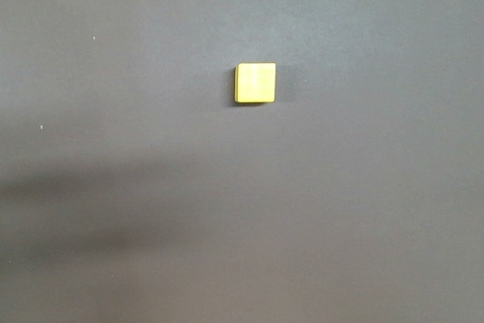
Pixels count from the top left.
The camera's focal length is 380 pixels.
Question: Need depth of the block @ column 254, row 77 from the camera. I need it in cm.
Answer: 51.3 centimetres

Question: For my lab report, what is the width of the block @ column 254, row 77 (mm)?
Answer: 53 millimetres

